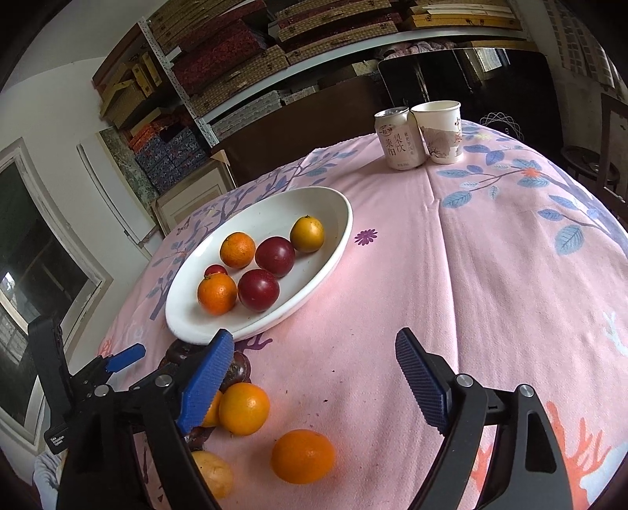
Given the drink can located at column 400, row 139 and the white plate located at column 275, row 212, return the one farther from the camera.
A. the white plate
B. the drink can
Answer:
A
What is the direct line distance between the white plate located at column 275, row 212 and the paper cup located at column 442, row 132?
A. 691 mm
B. 1101 mm
C. 434 mm
D. 272 mm
Answer:
D
Find the distance between the paper cup located at column 442, row 132 and the camera.
A. 251 mm
B. 404 mm
C. 156 mm
Answer:
A
Along the viewing direction, how far away is the point at column 246, row 407?
A. 255 mm
B. 137 mm
Answer:
B
Compute the depth of the point at column 144, row 275 in camera coordinates.
A. 481 mm
B. 2622 mm
C. 1490 mm
D. 847 mm
Answer:
A
does the point at column 214, row 181 sit further than 600 mm away from the lens
A. Yes
B. No
Answer:
A
How far from the camera would you say the point at column 190, row 341 is?
A. 362 mm
B. 190 mm
Answer:
B
The point at column 189, row 138 and the point at column 367, row 363: which one is nearer to the camera?
A. the point at column 189, row 138
B. the point at column 367, row 363
Answer:
B
